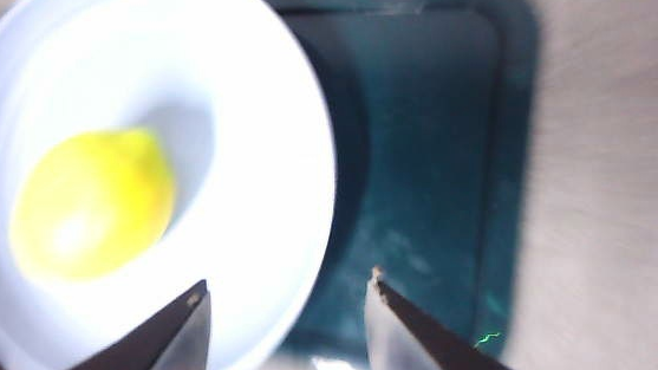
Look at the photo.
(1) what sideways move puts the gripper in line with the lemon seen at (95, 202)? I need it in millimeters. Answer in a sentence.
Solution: Taken left-right from the claw, the lemon seen at (95, 202) is located 73 mm left.
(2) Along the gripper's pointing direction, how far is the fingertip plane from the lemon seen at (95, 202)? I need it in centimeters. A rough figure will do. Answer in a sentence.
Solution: In the pointing direction, the distance still to close between the jaws and the lemon seen at (95, 202) is 8 cm.
